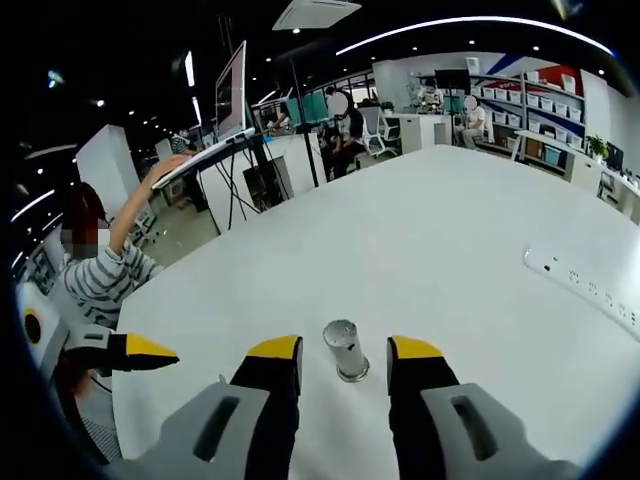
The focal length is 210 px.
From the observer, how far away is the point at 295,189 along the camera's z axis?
1.92 meters

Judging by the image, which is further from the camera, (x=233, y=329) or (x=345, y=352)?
(x=233, y=329)

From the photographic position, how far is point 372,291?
213mm

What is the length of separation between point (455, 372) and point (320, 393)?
0.11 m

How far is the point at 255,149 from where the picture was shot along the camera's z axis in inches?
22.49

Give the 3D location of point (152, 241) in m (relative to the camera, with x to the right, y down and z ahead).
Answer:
(-2.843, -0.048, 2.428)

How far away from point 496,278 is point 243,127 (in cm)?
50.7

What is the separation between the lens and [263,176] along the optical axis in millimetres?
636

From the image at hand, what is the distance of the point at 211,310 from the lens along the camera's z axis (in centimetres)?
22.4

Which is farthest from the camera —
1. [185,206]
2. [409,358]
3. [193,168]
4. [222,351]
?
[185,206]

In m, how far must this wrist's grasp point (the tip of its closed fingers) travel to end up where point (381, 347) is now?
0.06

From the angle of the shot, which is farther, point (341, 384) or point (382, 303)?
point (382, 303)

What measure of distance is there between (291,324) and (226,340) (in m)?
0.07

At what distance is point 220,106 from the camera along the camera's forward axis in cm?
45.6

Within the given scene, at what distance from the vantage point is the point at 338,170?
7.019ft

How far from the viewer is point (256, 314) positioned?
21.2 centimetres

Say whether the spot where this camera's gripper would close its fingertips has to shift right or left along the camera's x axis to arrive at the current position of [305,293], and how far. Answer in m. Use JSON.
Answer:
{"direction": "left", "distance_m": 0.034}

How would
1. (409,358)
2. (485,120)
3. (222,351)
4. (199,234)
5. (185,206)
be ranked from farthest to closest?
(185,206)
(485,120)
(199,234)
(222,351)
(409,358)

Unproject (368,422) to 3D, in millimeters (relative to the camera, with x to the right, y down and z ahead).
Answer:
(26, 127, 109)

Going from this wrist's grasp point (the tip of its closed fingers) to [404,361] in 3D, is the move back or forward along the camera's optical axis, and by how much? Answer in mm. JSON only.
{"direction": "back", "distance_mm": 47}

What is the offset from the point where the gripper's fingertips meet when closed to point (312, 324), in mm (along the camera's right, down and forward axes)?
(-23, 15, 67)

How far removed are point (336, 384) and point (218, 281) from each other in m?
0.22

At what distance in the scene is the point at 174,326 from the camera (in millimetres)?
204

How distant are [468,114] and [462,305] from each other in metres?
4.17

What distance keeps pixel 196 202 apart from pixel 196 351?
11.251ft

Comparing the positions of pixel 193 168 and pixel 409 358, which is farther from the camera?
pixel 193 168

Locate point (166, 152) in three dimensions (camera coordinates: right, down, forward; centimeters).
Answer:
(-342.0, -189.6, 302.1)
